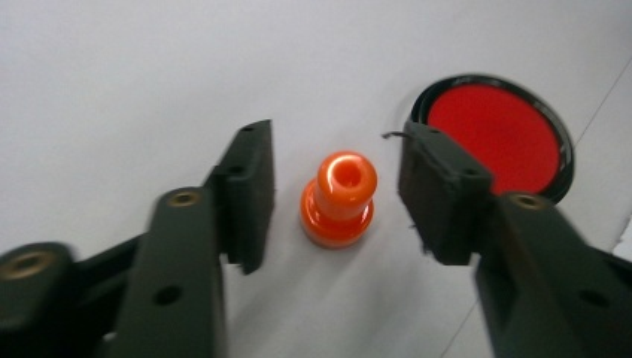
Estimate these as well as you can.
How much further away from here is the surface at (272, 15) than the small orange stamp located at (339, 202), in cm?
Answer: 6.7cm
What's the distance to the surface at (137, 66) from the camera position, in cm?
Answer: 14.3cm
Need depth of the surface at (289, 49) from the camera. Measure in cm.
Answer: 15.6cm
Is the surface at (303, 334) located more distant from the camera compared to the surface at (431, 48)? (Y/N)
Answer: N
